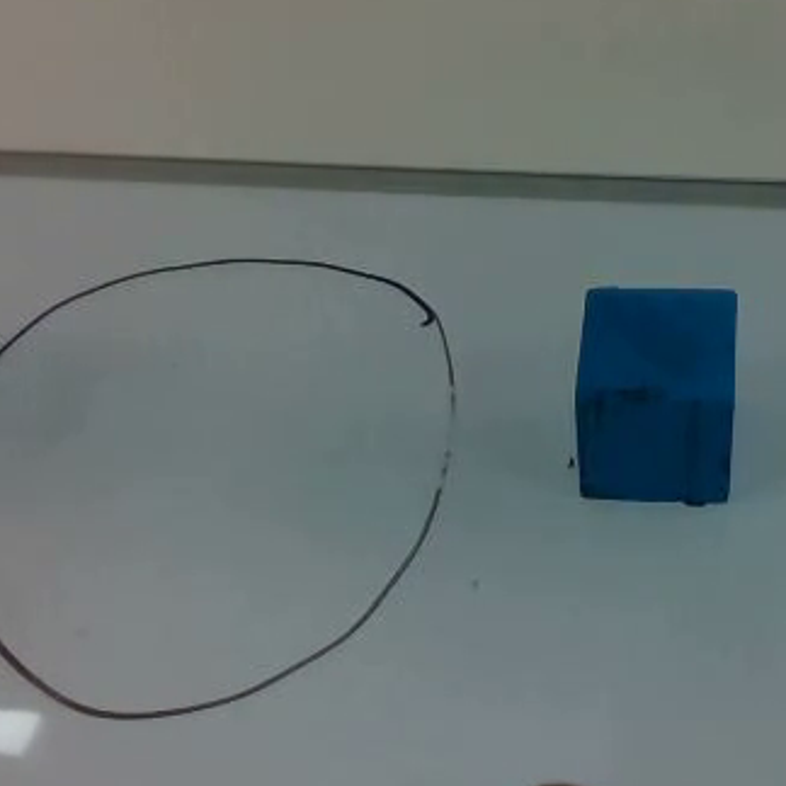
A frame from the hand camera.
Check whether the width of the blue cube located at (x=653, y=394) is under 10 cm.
yes
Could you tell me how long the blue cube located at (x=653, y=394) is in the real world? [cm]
6.7
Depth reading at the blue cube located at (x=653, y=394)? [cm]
43.6
